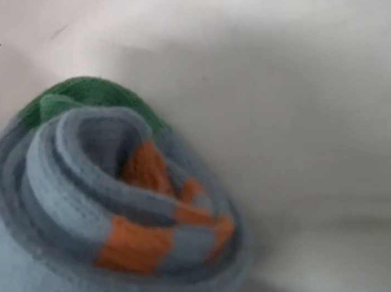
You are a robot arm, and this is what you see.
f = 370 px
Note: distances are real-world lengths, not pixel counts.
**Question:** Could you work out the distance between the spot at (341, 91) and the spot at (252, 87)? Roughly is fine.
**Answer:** 2 cm

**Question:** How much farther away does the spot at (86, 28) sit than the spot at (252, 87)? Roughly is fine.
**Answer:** 3 cm

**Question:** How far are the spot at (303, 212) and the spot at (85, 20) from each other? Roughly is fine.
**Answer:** 9 cm

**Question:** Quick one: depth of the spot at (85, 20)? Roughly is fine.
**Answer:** 13 cm

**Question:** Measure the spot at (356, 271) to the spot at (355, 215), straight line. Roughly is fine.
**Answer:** 1 cm

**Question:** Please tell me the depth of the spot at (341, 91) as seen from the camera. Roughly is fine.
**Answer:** 9 cm

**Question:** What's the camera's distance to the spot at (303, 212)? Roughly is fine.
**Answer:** 9 cm

